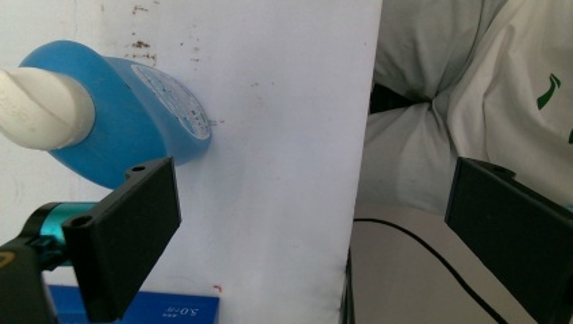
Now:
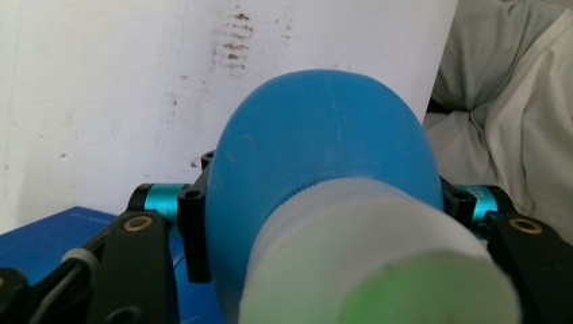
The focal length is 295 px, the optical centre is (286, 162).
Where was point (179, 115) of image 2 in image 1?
hidden
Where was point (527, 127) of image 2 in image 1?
[489, 113]
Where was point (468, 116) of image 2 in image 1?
[428, 107]
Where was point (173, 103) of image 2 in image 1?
hidden
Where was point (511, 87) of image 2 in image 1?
[470, 70]
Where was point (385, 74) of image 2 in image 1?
[316, 85]
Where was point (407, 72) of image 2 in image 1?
[340, 79]
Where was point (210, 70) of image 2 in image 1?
hidden
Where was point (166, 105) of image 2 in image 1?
hidden
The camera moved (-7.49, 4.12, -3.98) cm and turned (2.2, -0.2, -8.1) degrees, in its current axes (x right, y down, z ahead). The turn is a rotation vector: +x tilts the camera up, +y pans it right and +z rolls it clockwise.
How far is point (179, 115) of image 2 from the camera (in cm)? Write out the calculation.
In image 1: hidden, so can't triangulate
Depth by eye ≈ 34.5 cm
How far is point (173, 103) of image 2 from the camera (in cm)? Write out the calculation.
In image 1: hidden, so can't triangulate
Depth by eye ≈ 34.3 cm
